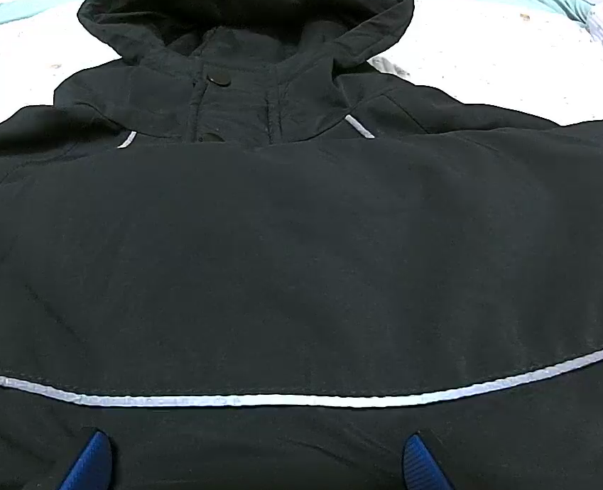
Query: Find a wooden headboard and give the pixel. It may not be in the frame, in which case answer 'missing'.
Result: missing
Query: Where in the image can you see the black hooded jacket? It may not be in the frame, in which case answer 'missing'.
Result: (261, 246)
